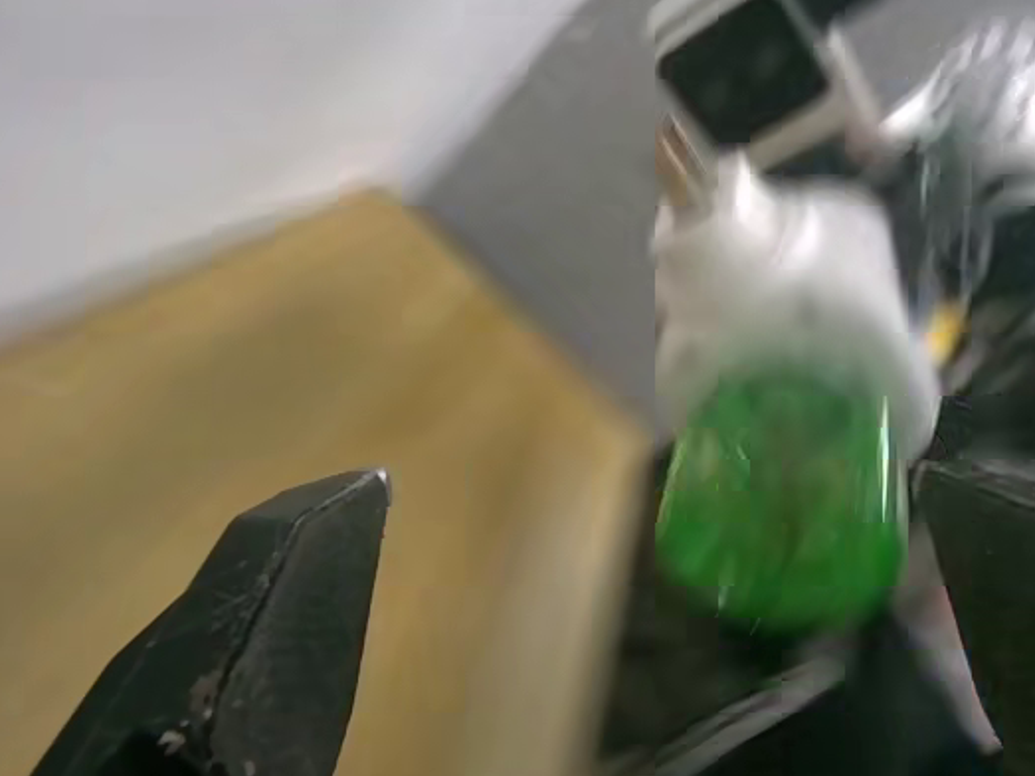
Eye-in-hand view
Measured side to side, is the green liquid bottle larger than 3.1 inches?
no
please estimate depth for the green liquid bottle
[inches]
4.8 inches
